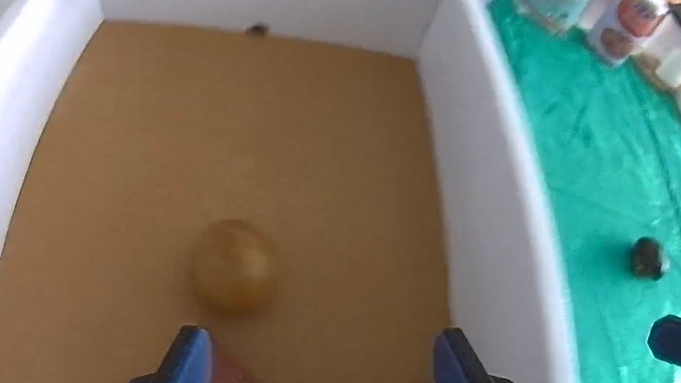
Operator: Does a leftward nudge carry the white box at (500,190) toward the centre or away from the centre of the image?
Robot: toward the centre
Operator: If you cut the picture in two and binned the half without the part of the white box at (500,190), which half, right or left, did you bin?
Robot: left
